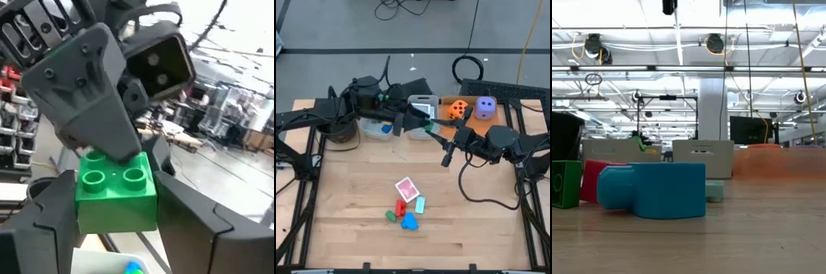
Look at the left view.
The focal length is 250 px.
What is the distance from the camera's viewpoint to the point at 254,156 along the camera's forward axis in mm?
6764

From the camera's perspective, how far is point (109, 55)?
144 millimetres

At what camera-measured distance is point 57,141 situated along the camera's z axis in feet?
11.64

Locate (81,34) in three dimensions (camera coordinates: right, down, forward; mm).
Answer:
(-32, -58, 139)

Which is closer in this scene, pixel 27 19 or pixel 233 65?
pixel 27 19

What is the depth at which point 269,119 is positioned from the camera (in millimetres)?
6378

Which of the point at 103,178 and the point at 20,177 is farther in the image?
the point at 20,177

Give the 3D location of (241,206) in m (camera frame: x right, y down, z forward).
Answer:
(1.434, 0.986, 3.833)

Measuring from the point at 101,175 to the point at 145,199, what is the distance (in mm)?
19

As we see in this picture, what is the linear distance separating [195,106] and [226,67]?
1.09 metres

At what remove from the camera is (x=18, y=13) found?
5.29 inches

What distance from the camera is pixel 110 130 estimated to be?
11.5cm

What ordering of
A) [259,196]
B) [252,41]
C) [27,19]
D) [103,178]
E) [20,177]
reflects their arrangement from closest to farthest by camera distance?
1. [103,178]
2. [27,19]
3. [20,177]
4. [259,196]
5. [252,41]

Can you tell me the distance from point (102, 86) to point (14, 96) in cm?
211.5

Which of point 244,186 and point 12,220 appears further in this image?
point 244,186

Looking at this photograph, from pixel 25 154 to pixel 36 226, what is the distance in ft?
7.79

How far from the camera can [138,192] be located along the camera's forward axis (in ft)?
0.32

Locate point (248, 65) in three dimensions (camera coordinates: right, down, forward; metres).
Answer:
(2.384, -1.567, 6.015)

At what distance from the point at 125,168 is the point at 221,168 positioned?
5654mm

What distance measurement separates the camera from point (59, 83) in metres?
0.14

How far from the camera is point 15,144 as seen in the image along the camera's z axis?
83.40 inches

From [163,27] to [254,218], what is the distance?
3904mm

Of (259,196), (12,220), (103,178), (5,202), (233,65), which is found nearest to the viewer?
(12,220)
